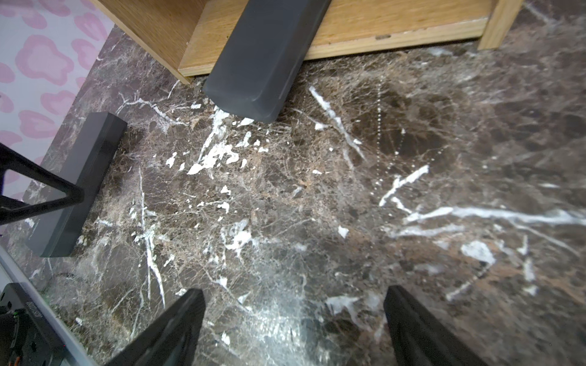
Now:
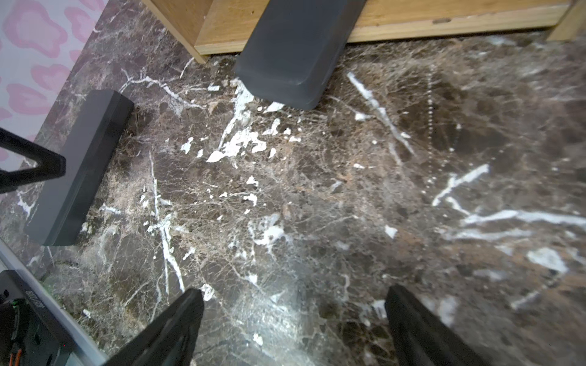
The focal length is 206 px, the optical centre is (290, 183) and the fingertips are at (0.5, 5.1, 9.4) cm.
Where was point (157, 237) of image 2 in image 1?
[142, 246]
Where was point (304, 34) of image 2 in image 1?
[261, 56]
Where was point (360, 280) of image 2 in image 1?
[315, 279]
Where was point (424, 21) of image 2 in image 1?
[368, 38]
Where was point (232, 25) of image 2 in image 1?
[210, 49]
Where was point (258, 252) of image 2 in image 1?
[228, 256]
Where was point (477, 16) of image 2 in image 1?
[412, 31]
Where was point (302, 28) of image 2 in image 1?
[259, 51]
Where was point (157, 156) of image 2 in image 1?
[145, 171]
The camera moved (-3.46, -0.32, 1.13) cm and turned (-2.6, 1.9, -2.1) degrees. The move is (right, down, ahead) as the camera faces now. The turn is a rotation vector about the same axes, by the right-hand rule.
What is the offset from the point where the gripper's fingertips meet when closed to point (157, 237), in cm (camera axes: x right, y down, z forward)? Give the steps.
Same point in image 1: (142, 246)
Lens distortion: small
With the camera's turn undone = (142, 246) rotated by (2.6, -1.9, 2.1) degrees = (131, 232)
Shift in x = 131 - 157 = -26 px
Pixels from centre = 131 - 290 = -159 px
Depth = (focal length · move right - pixels from centre · move ahead) / shift = (206 · (-3.46) - (-159) · 1.13) / (-26) = (-712.76 - (-179.67)) / (-26) = -533.09 / (-26) = 20.5 cm
Right of the camera ≈ -13.3 cm
Down from the camera ≈ 5.0 cm
Offset = (right, down, depth) - fingertips = (-13.3, 5.0, 20.5) - (0.5, 5.1, 9.4) = (-13.8, -0.1, 11.1) cm
Between the fingers? no
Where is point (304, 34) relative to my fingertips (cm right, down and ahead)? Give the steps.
Same point in image 1: (261, 56)
Lens distortion: small
With the camera's turn undone = (261, 56) rotated by (2.6, -1.9, 2.1) degrees = (258, 41)
Shift in x = 258 - 304 = -46 px
Pixels from centre = 258 - 290 = -32 px
Depth = (focal length · move right - pixels from centre · move ahead) / shift = (206 · (-3.46) - (-32) · 1.13) / (-46) = (-712.76 - (-36.16)) / (-46) = -676.6 / (-46) = 14.7 cm
Right of the camera ≈ 1.0 cm
Down from the camera ≈ -10.0 cm
Offset = (right, down, depth) - fingertips = (1.0, -10.0, 14.7) - (0.5, 5.1, 9.4) = (0.5, -15.1, 5.3) cm
Between the fingers? no
